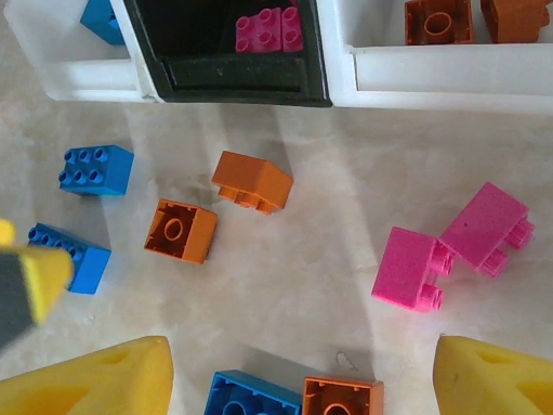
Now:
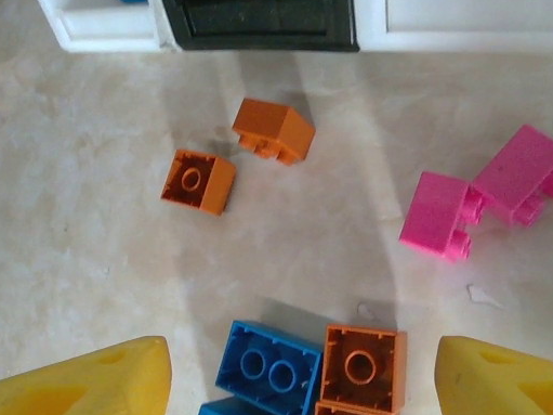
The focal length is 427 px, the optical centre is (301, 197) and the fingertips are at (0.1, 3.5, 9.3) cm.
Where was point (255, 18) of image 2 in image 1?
[233, 74]
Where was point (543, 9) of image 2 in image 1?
[501, 73]
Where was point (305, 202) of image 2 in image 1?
[285, 249]
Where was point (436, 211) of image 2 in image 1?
[406, 266]
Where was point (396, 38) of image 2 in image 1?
[367, 96]
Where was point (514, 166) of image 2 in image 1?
[478, 222]
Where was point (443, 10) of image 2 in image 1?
[410, 72]
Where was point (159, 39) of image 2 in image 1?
[141, 91]
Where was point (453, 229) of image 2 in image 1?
[422, 283]
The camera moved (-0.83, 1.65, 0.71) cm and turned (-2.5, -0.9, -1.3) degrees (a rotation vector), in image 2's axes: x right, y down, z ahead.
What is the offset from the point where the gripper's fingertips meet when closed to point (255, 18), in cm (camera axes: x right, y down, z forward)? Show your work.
Same point in image 1: (233, 74)
Lens distortion: small
With the camera's turn undone = (233, 74) rotated by (2.5, 0.9, 1.3) degrees = (242, 52)
Shift in y = 52 − 18 = 34 px
Pixels from centre = 52 − 197 = -145 px
Depth = (focal length × move down − pixels from centre × move ahead) / shift = (427 × 1.65 − (-145) × 0.71) / 34 = (704.55 − (-102.95)) / 34 = 807.5 / 34 = 23.8 cm
Right of the camera = (x − centre x) × depth / focal length = (255 − 301) × 23.8 / 427 = -2.6 cm
Down from the camera = (y − centre y) × depth / focal length = (18 − 197) × 23.8 / 427 = -10.0 cm
From the fingertips = (right, down, depth) − fingertips = (-2.6, -10.0, 23.8) − (0.1, 3.5, 9.3) = (-2.7, -13.5, 14.5) cm
If I closed now, would that point be between the fingertips? no
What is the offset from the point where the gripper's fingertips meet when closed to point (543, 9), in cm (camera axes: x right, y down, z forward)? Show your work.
Same point in image 1: (501, 73)
Lens distortion: small
With the camera's turn undone = (501, 73) rotated by (2.5, 0.9, 1.3) degrees = (515, 56)
Shift in y = 56 − 9 = 47 px
Pixels from centre = 56 − 197 = -141 px
Depth = (focal length × move down − pixels from centre × move ahead) / shift = (427 × 1.65 − (-141) × 0.71) / 47 = (704.55 − (-100.11)) / 47 = 804.66 / 47 = 17.1 cm
Right of the camera ≈ 9.9 cm
Down from the camera ≈ -7.6 cm
From the fingertips = (right, down, depth) − fingertips = (9.9, -7.6, 17.1) − (0.1, 3.5, 9.3) = (9.8, -11.1, 7.8) cm
If I closed now, would that point be between the fingertips? no
